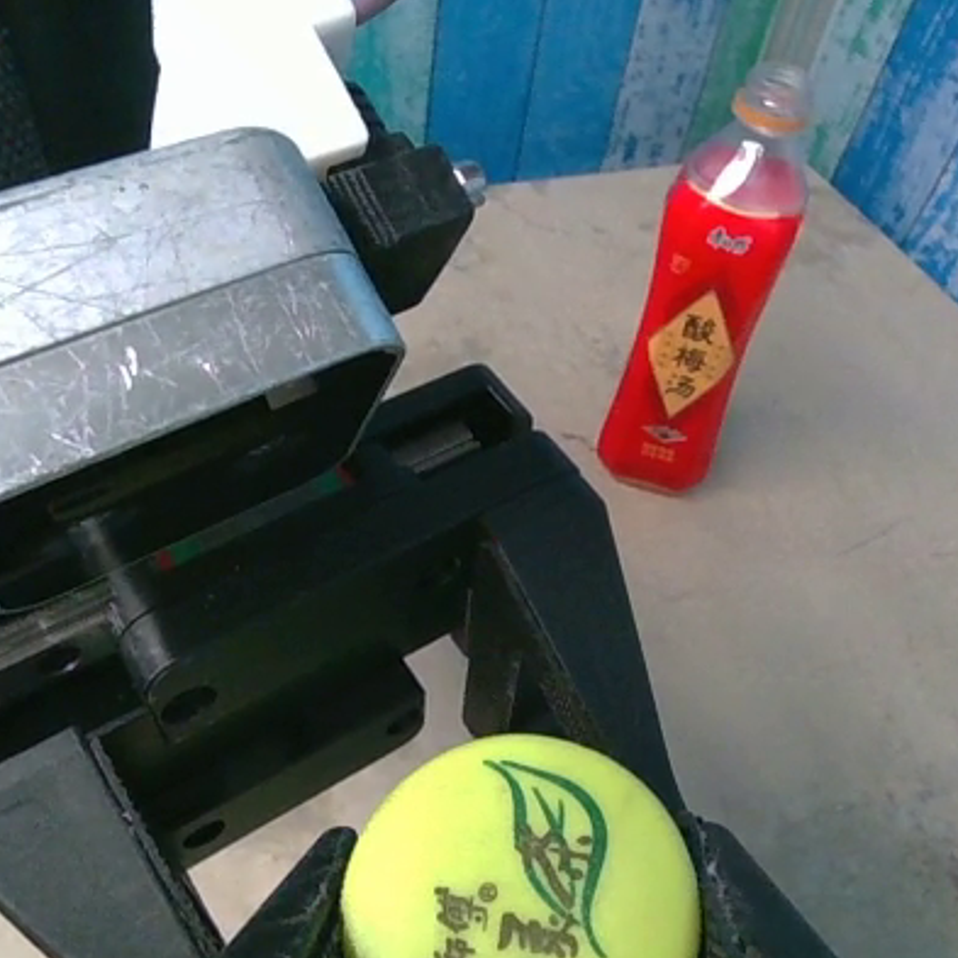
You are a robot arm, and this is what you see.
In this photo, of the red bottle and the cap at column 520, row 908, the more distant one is the red bottle.
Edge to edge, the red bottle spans 5.2 cm.
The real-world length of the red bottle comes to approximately 21.2 cm.
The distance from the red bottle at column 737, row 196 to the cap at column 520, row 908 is 37.2 cm.
